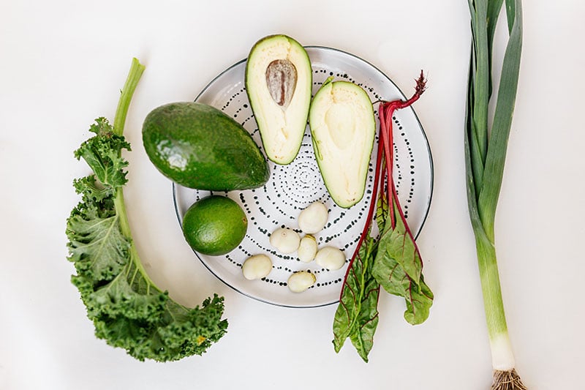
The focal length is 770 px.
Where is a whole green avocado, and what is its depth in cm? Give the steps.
Location: (203, 148)
Edges: (143, 124), (268, 176)
Apparent size = √((268 − 143)² + (176 − 124)²) = 135 px
Real size ≈ 11.7 cm
Distance from the camera = focal length × real size ÷ apparent size = 770 × 11.7 ÷ 135 = 66.7 cm
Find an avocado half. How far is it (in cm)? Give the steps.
Location: (279, 94)
Edges: (276, 35), (284, 164)
Apparent size = √((284 − 276)² + (164 − 35)²) = 129 px
Real size ≈ 11.5 cm
Distance from the camera = focal length × real size ÷ apparent size = 770 × 11.5 ÷ 129 = 68.6 cm
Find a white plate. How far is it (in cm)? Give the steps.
Location: (311, 185)
Edges: (238, 290), (385, 75)
Apparent size = √((385 − 238)² + (290 − 75)²) = 260 px
Real size ≈ 25.1 cm
Distance from the camera = focal length × real size ÷ apparent size = 770 × 25.1 ÷ 260 = 74.3 cm
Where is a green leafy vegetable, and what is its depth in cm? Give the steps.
Location: (121, 260)
Edges: (90, 129), (160, 359)
Apparent size = √((160 − 90)² + (359 − 129)²) = 240 px
Real size ≈ 21.7 cm
Distance from the camera = focal length × real size ÷ apparent size = 770 × 21.7 ÷ 240 = 69.6 cm
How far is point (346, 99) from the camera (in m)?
0.702
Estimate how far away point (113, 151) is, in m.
0.699
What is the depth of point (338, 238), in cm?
75.2
